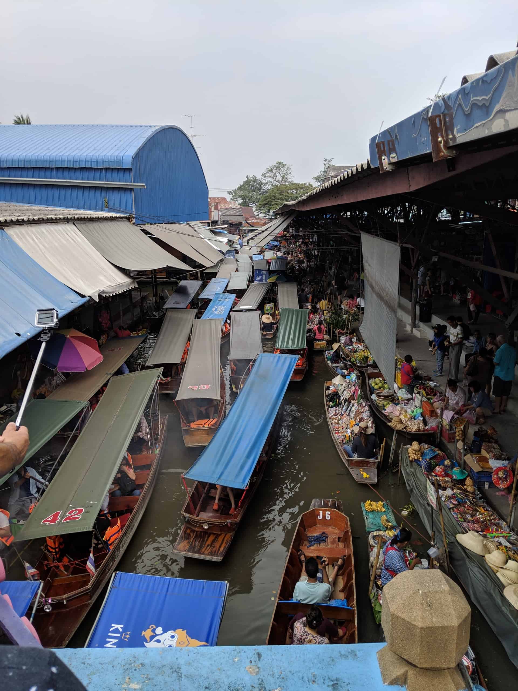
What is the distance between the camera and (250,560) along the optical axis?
299 inches

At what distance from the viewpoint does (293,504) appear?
29.7 ft

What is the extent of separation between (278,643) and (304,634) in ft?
1.91

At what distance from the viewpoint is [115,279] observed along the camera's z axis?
1267 centimetres

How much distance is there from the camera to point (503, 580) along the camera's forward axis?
4.99 metres

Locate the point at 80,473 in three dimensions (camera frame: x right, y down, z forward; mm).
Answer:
(-2971, 2125, 7480)

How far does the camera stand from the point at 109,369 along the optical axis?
11602mm

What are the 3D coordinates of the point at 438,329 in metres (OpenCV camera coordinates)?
(4.38, -0.40, 10.98)

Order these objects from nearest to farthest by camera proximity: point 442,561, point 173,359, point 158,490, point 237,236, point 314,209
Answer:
point 442,561 → point 158,490 → point 173,359 → point 314,209 → point 237,236

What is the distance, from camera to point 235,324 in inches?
657

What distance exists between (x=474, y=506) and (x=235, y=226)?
61037 millimetres

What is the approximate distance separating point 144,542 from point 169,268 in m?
10.8

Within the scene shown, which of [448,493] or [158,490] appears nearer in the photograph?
[448,493]

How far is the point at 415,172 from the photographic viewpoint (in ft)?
17.7

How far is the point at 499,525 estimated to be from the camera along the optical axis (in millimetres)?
6273

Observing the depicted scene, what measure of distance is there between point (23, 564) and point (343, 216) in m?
19.4

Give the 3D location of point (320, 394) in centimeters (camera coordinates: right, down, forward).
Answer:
(196, 156, 1438)

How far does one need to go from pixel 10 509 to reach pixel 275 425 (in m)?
6.20

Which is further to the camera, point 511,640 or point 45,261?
point 45,261

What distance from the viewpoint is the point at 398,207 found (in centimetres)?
1619

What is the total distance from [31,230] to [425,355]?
11463 mm

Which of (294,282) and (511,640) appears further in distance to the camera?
(294,282)

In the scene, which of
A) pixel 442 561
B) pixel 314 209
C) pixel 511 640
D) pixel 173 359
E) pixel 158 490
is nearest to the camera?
pixel 511 640
